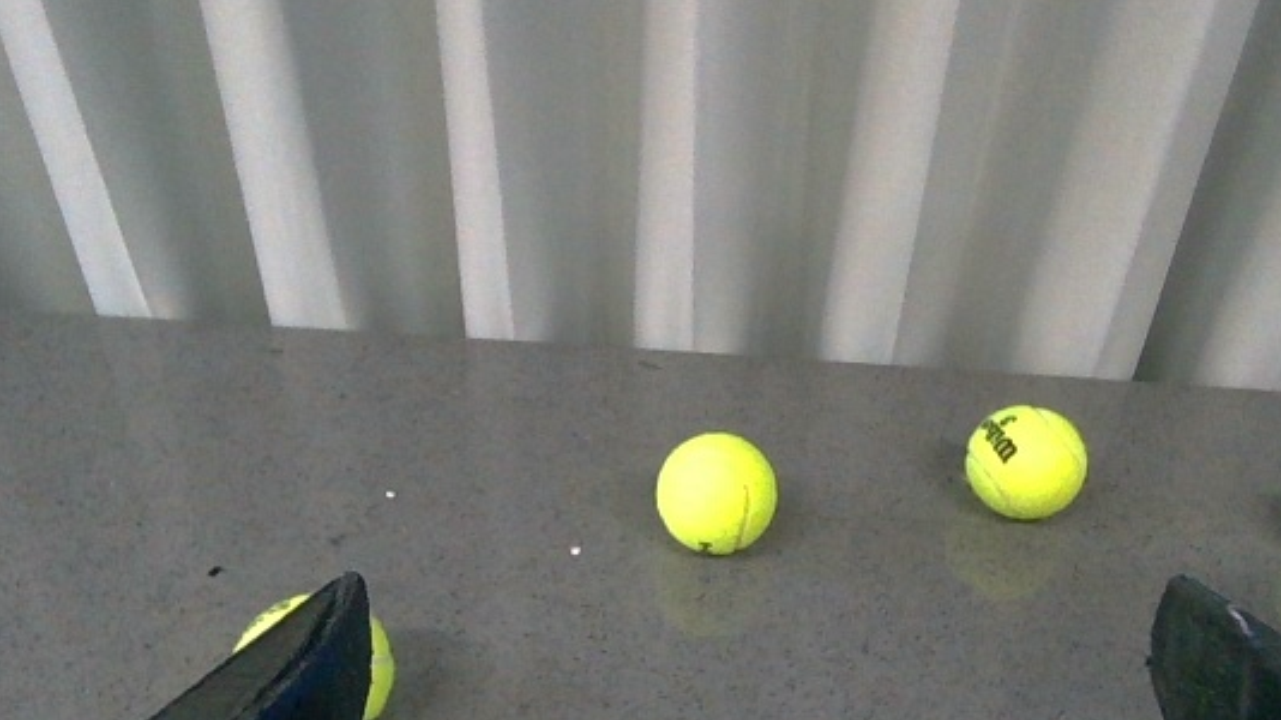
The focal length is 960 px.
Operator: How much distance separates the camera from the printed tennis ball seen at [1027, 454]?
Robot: The camera is 55.6 cm from the printed tennis ball seen at [1027, 454].
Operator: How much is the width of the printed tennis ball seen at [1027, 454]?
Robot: Roughly 6.8 cm.
